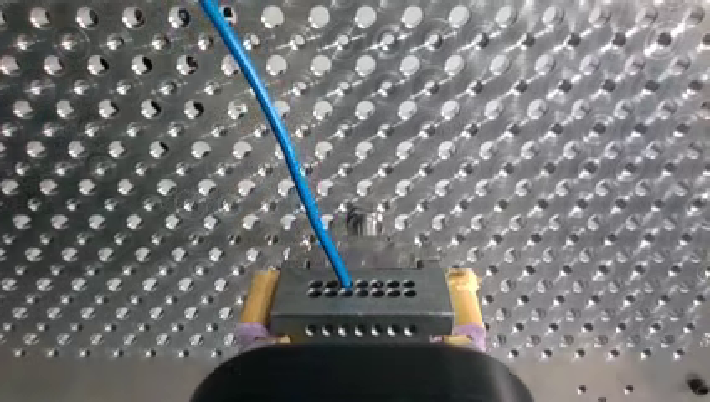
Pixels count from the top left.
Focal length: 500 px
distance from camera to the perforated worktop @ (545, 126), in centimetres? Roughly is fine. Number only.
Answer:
24
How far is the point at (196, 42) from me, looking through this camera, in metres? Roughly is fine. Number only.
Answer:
0.22
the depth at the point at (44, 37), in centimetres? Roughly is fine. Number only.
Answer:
22
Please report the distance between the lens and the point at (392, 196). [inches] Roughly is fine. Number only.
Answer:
10
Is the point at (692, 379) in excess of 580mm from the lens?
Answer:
no
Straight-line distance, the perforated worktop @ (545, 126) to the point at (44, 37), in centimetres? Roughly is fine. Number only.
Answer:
23
